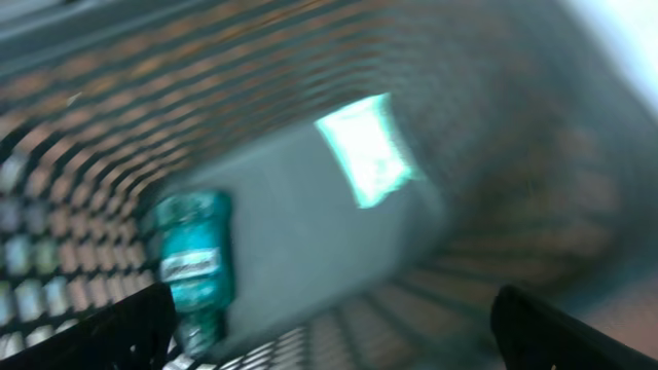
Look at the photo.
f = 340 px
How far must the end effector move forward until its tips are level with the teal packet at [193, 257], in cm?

Approx. 21.9 cm.

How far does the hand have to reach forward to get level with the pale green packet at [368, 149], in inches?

The pale green packet at [368, 149]: 13.4 in.

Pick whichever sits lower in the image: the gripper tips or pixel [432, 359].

In the image, pixel [432, 359] appears lower than the gripper tips.

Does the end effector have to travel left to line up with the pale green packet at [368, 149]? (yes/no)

No

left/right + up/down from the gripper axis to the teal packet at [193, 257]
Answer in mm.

To line the gripper up with the teal packet at [193, 257] in its own frame, it should move 150 mm left and 157 mm down.

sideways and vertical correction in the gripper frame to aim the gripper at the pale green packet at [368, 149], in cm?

Move the gripper 4.7 cm right and 7.6 cm down.

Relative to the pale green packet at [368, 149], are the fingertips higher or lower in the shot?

In the shot, the fingertips appear lower than the pale green packet at [368, 149].

